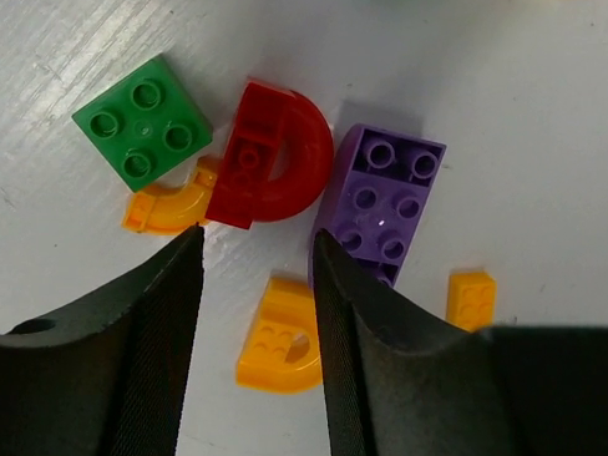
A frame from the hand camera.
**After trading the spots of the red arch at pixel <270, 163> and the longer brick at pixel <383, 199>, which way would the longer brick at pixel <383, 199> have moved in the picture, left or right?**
Left.

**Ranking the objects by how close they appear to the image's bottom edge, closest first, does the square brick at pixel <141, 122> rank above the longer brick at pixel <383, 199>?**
No.

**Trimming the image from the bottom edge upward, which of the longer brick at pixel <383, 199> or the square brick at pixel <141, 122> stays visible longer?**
The square brick.

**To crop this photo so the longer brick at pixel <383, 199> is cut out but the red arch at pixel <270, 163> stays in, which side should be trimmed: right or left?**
Right.

